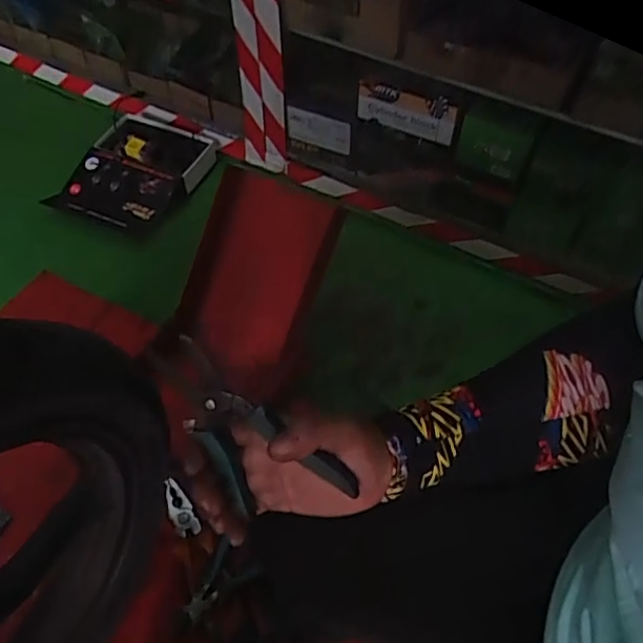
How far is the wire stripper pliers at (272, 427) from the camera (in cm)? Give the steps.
Opposite edges: (182, 346), (358, 490)
True span parallel to the image plane ≈ 15.1 cm
Apparent span = √((358 − 182)² + (490 − 346)²) = 227 px
Focal length ≈ 610 px
Distance = focal length × true span / apparent span = 610 × 15.1 / 227 = 40.6 cm
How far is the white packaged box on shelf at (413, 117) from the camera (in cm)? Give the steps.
Opposite edges: (358, 99), (455, 124)
True span parallel to the image plane ≈ 16.8 cm
Apparent span = √((455 − 358)² + (124 − 99)²) = 100 px
Distance = focal length × true span / apparent span = 610 × 16.8 / 100 = 102.5 cm
